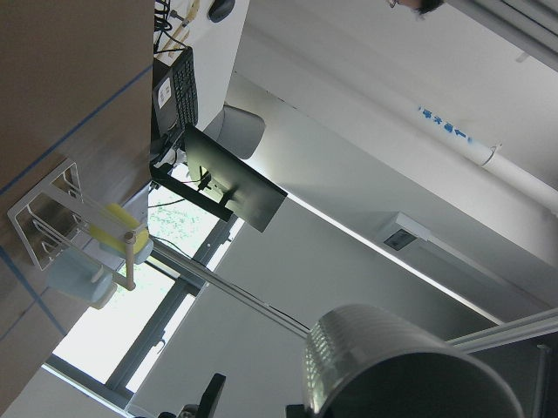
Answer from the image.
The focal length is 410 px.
The z-distance from the camera to the spot at (134, 349) is 246 cm.
From where the picture was taken, the spot at (7, 226) is about 63 cm away.
Depth comparison of the spot at (487, 154) and the spot at (319, 381): the farther is the spot at (487, 154).
